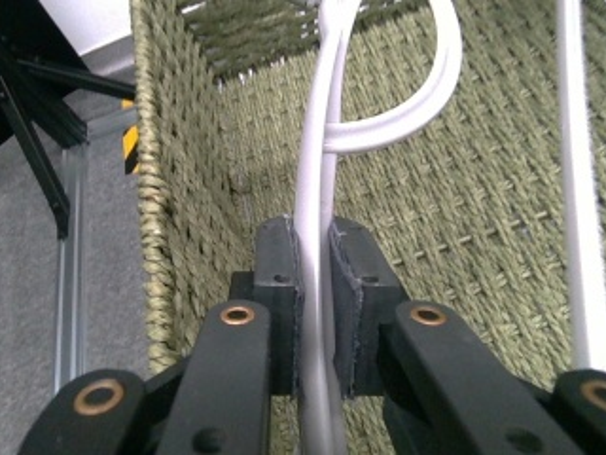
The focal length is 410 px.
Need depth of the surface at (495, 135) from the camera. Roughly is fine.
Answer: 0.24 metres
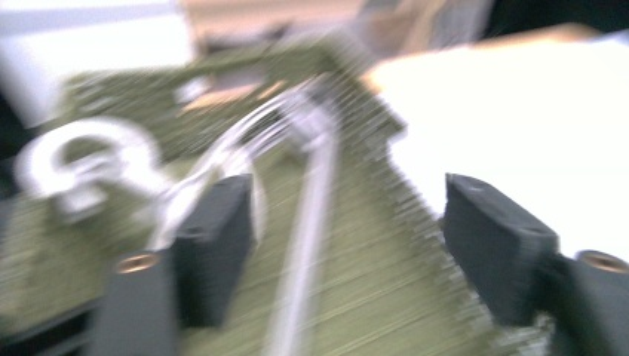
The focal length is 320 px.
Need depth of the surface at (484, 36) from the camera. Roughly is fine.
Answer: 1.46 metres
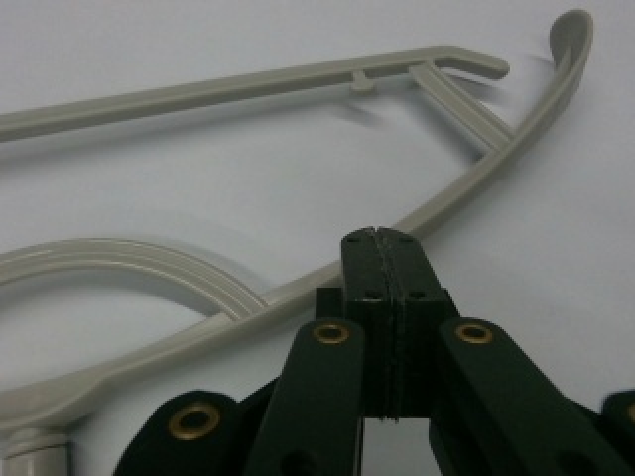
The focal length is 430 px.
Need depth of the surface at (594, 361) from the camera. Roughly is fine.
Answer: 0.12 metres
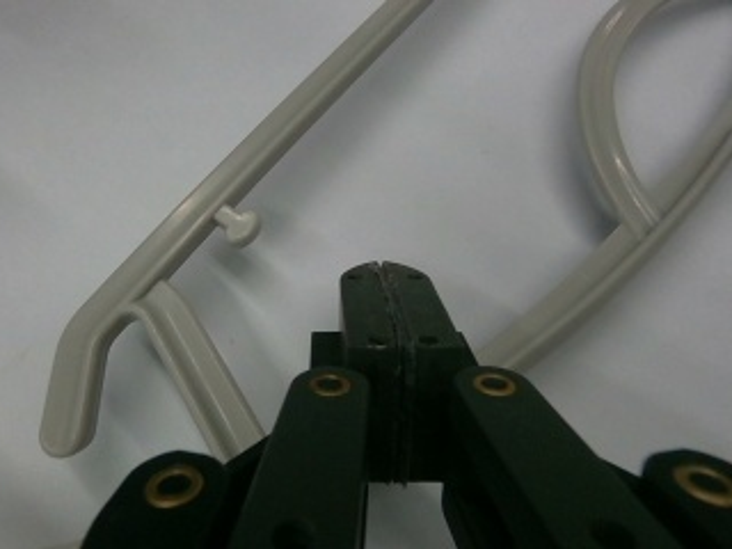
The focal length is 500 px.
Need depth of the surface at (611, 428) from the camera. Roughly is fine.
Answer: 0.11 metres
